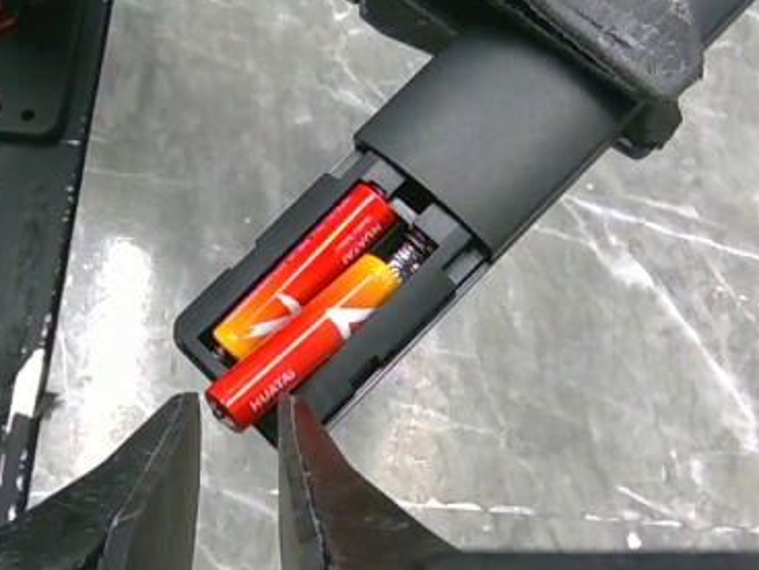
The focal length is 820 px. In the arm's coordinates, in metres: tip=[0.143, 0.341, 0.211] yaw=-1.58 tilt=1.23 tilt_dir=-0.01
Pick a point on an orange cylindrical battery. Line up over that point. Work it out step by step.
Orange cylindrical battery: at (361, 217)
Going straight down, the gripper lands at: (235, 418)
Gap right in the picture ≈ 0.025 m
Gap up in the picture ≈ 0.039 m
Picture right, in the arm's axes = (cos(yaw), sin(yaw)) = (cos(-1.58), sin(-1.58)) = (-0.009, -1.000)
Picture up, in the arm's axes = (-sin(yaw), cos(yaw)) = (1.000, -0.009)
Move = gap right × picture right + gap up × picture up = 0.025 × (-0.009, -1.000) + 0.039 × (1.000, -0.009) = (0.039, -0.025) m
Target = tip + move = (0.143, 0.341) + (0.039, -0.025) = (0.182, 0.316) m
Length of the move = √(0.039² + (-0.025)²) = 0.046 m
Lined up before the move (within 0.02 m)? 0.046 ≥ 0.02, so no
